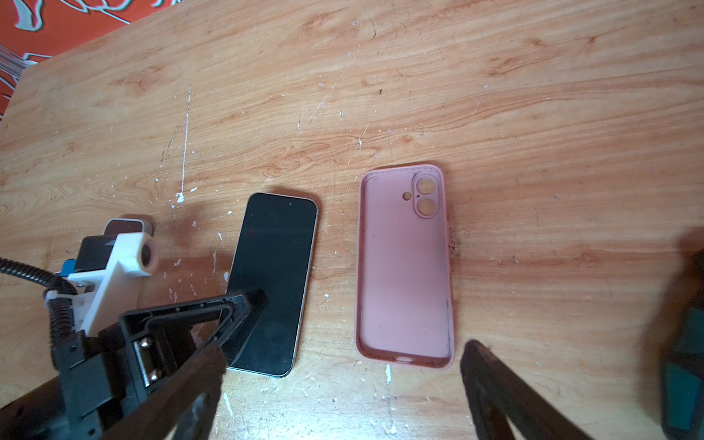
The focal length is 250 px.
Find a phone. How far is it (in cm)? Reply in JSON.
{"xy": [277, 234], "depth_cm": 24.3}
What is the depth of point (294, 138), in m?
0.280
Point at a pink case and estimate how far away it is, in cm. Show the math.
Position in the image: (404, 329)
Endpoints: (357, 269), (449, 265)
Span in the image = sqrt((449 - 357)^2 + (269 - 265)^2) = 92 px
True span ≈ 7.6 cm
Distance = focal length * true span / span in the image = 250 * 7.6 / 92 = 20.7 cm
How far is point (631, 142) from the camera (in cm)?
18.3
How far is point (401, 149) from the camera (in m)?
0.238
